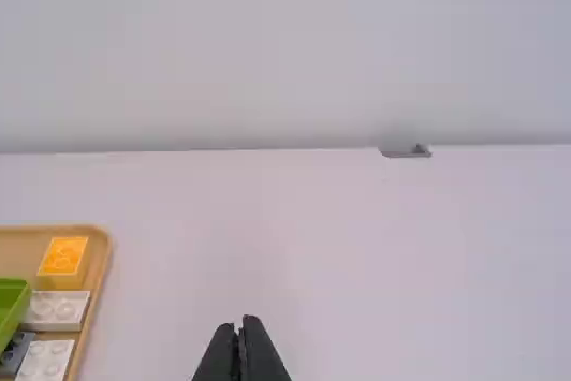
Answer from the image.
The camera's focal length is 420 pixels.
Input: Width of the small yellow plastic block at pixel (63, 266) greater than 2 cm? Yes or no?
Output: Yes
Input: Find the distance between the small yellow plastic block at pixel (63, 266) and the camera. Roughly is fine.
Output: 35 cm
